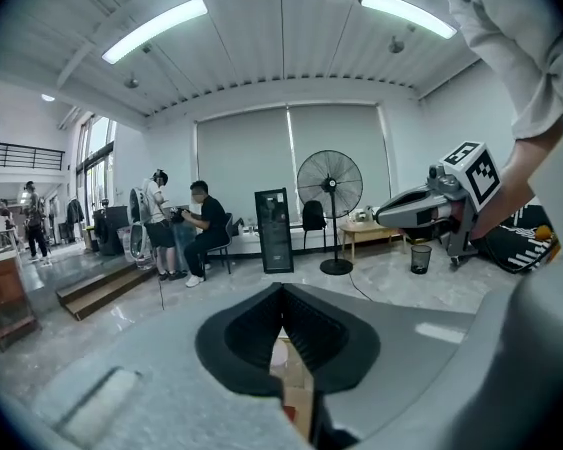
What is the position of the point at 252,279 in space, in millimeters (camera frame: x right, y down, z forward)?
(-352, 673, 1795)

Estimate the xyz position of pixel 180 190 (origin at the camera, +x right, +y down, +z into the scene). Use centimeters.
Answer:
(-175.0, -57.3, 227.6)

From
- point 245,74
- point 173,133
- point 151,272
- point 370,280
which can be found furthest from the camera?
point 173,133

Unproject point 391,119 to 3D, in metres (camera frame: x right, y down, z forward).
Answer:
(1.971, -1.827, 1.951)

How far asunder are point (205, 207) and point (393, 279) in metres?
2.30

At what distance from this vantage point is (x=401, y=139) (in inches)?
79.35

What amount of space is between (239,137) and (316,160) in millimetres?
1537

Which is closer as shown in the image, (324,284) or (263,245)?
(324,284)

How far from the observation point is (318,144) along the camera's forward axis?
2.28 meters

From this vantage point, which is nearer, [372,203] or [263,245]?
[263,245]

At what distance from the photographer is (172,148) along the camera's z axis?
214.4 cm

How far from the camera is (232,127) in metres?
2.26

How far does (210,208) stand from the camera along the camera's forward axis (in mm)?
1756

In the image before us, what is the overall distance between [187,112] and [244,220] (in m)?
2.22

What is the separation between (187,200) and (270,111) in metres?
2.11

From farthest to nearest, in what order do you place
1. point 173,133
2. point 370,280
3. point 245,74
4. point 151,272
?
point 173,133 > point 151,272 > point 245,74 > point 370,280

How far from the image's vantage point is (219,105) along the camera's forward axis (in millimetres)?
1963

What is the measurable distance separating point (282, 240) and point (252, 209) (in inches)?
37.30

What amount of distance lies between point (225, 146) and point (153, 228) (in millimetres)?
1738

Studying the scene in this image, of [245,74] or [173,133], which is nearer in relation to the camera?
[245,74]

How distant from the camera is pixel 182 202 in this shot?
231.0 cm

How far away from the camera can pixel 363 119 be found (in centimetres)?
216.1

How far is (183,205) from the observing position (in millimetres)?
2318
